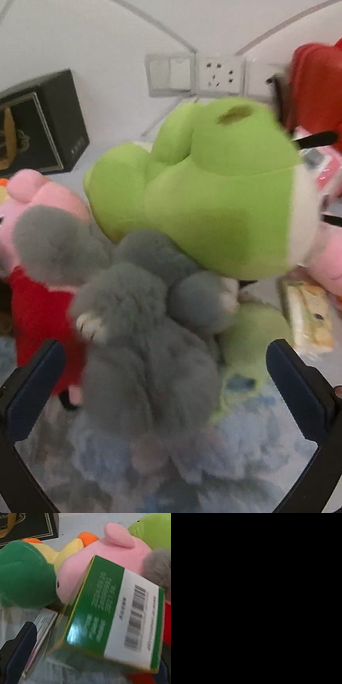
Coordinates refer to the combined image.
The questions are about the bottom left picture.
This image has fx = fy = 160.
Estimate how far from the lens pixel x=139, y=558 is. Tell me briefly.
0.138 m from the camera.

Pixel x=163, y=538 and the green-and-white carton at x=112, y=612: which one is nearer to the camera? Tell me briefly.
The green-and-white carton at x=112, y=612, I think.

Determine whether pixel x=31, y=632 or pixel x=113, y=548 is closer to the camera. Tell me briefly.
Pixel x=31, y=632, by the look of it.

